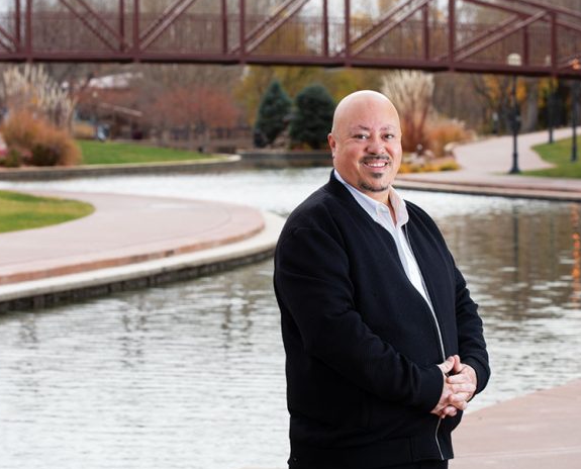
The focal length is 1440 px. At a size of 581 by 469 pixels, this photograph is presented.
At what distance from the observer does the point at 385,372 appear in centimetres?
384

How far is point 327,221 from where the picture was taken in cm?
398

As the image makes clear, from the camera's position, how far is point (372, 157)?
410 centimetres

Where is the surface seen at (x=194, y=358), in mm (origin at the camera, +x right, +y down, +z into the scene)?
(-743, 958, 11175)

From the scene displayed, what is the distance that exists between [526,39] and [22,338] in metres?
39.1

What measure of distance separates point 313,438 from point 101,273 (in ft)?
39.7

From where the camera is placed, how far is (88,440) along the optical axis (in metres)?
8.28

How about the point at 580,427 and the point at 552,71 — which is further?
the point at 552,71

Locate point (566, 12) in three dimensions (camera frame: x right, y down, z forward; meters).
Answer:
(9.35, -7.52, 48.40)

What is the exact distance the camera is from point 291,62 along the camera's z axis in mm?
45568

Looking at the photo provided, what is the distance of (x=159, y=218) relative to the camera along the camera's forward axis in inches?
957

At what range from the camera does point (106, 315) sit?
13.7 metres

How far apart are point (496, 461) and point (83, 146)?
5940 cm

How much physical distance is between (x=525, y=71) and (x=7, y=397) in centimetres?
3919

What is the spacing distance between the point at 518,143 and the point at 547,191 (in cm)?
3206

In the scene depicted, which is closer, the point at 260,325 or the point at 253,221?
the point at 260,325

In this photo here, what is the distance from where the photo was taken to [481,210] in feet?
97.1

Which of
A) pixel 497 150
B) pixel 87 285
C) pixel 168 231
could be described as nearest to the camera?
pixel 87 285

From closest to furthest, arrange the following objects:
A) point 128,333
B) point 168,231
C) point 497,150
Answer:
1. point 128,333
2. point 168,231
3. point 497,150

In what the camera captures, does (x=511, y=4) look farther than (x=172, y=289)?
Yes

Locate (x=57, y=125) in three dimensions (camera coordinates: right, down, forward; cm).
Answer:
(-949, -442, 5866)

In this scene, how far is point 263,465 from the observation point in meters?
7.72

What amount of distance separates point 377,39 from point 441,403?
43998mm
